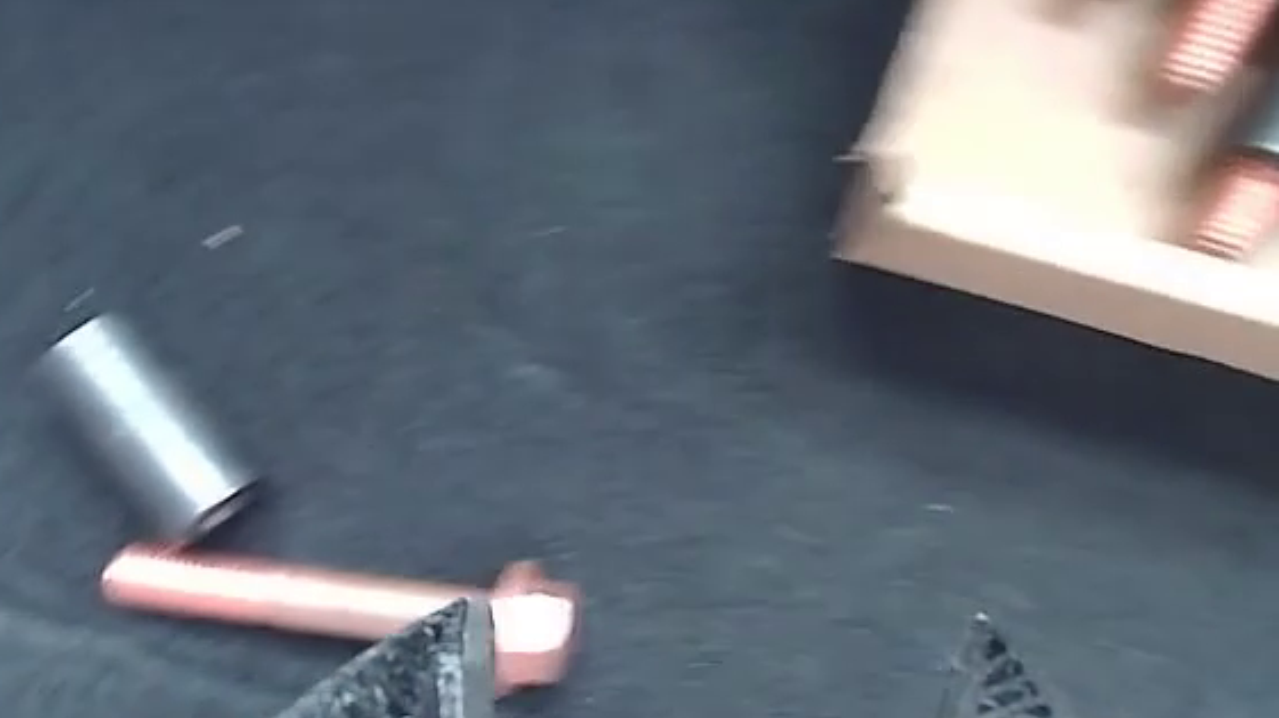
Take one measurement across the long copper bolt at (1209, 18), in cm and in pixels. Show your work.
True size ≈ 1.2 cm
Opposite edges: (1179, 2), (1257, 45)
Size in pixels = √((1257 - 1179)² + (45 - 2)²) = 89 px
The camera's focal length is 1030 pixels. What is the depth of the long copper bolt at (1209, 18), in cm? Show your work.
Depth = focal length × true size / size in pixels = 1030 × 1.2 / 89 = 13.9 cm
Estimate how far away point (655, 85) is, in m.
0.163
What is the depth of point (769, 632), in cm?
17.1
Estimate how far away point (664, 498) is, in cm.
17.1
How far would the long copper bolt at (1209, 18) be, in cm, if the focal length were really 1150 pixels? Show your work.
Depth = focal length × true size / size in pixels = 1150 × 1.2 / 89 = 15.5 cm
